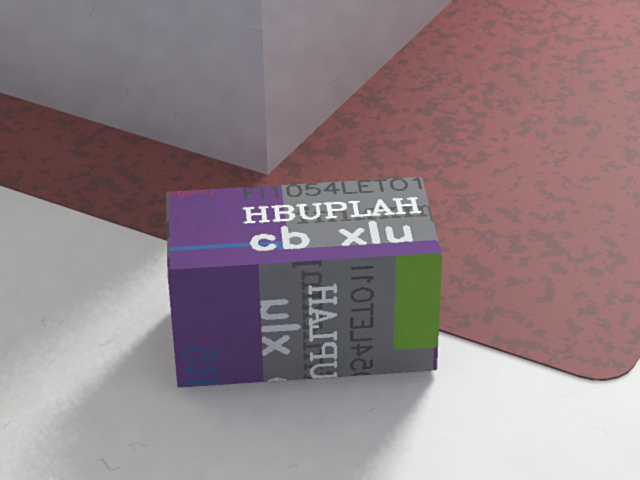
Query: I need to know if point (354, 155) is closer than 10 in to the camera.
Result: no
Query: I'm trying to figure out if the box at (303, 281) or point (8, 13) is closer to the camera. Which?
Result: the box at (303, 281)
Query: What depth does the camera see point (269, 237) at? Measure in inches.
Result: approximately 17.6 in
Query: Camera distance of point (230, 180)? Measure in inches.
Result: approximately 21.8 in
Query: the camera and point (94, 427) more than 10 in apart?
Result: yes
